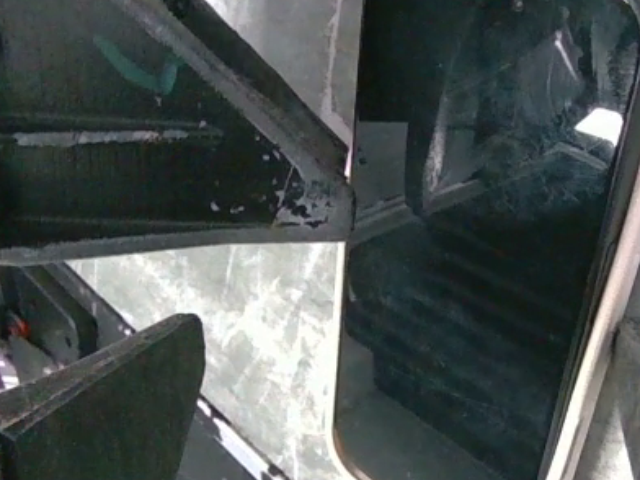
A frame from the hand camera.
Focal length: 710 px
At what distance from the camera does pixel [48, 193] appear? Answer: 15.3 centimetres
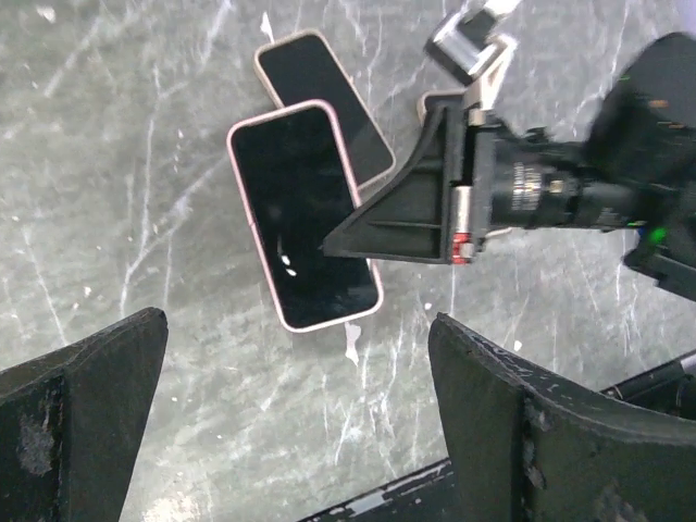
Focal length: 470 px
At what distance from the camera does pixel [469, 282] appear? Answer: 46.4 centimetres
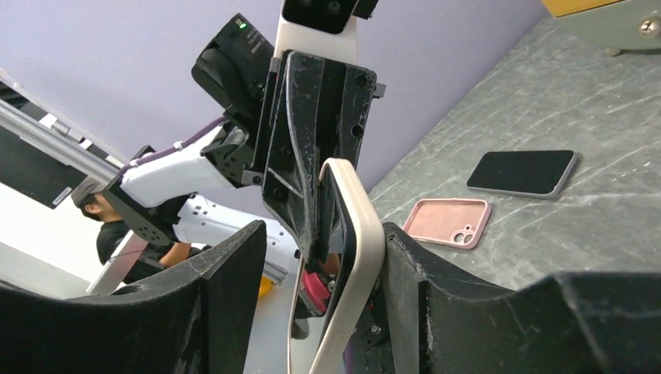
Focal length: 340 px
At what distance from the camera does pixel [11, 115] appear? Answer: 70.4 centimetres
